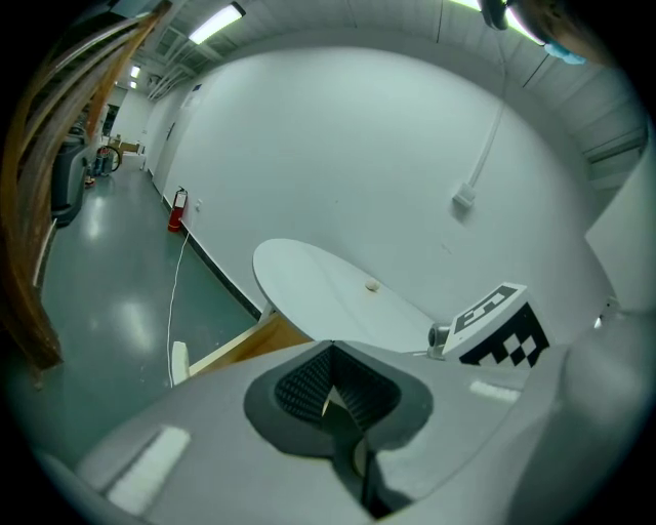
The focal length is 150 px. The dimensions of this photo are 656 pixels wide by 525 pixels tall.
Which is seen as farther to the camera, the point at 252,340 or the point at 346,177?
the point at 346,177

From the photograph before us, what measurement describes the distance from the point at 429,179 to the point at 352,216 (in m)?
0.42

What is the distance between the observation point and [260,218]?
0.91 m

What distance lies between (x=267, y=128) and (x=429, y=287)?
4.558 feet

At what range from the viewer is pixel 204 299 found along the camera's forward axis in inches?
37.45

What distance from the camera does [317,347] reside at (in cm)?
9.6

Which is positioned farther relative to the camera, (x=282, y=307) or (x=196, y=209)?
(x=196, y=209)

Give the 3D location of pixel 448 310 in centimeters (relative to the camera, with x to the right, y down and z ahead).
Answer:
(59.4, 22.5, 64.4)

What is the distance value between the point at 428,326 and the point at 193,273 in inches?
64.06

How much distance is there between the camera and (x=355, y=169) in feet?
2.28

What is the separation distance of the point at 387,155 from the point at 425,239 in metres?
0.45

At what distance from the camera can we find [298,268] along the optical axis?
389 mm

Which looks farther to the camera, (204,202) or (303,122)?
(204,202)

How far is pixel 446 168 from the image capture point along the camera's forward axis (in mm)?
557

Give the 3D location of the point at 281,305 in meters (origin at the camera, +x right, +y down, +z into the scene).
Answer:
(-0.075, 0.063, 0.232)

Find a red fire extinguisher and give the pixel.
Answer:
(177,210)

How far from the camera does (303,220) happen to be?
2.687 feet

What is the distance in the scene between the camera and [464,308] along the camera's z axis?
615mm
